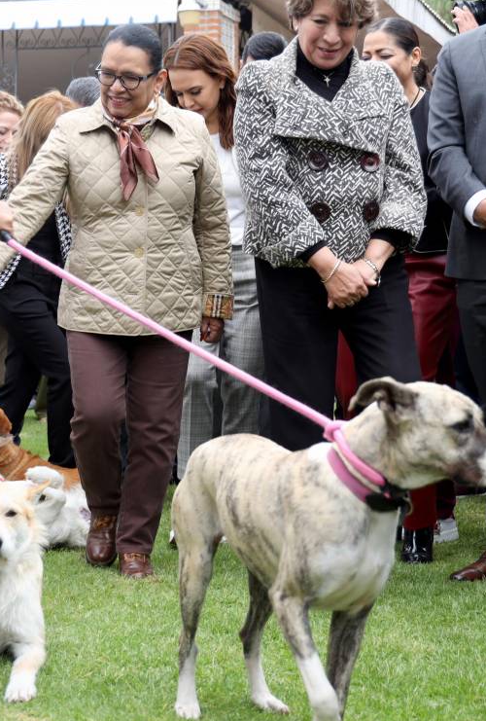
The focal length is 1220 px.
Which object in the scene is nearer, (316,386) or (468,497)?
(316,386)

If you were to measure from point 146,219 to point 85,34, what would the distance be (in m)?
13.2

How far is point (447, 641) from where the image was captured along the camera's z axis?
4.63 meters

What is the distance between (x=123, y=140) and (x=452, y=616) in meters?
2.58

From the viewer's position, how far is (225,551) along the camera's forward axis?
6.30m

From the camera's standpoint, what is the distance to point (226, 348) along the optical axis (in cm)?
657

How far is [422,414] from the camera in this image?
10.4 feet

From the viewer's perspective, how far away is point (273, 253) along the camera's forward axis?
17.1ft

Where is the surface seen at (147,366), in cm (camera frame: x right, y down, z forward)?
(-46, 3, 584)

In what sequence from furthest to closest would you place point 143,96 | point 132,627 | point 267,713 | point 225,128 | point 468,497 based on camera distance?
point 468,497 > point 225,128 > point 143,96 > point 132,627 > point 267,713

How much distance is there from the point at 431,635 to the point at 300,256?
161cm

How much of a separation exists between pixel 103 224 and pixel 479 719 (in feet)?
9.71

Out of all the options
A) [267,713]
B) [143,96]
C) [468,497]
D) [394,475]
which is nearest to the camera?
[394,475]

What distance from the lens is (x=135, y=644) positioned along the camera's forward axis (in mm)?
4549

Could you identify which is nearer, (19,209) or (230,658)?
(230,658)

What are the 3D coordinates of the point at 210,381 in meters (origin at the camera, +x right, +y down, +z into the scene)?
(-0.18, 0.12, 6.83)

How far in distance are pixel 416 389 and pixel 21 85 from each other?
17843 mm

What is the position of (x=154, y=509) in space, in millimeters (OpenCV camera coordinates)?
(-425, 708, 5851)

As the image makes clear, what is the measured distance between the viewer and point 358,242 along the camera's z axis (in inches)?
208

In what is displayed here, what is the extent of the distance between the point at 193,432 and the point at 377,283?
1.98 meters

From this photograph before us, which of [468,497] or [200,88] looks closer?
[200,88]

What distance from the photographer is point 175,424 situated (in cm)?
590

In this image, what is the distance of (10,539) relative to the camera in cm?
445
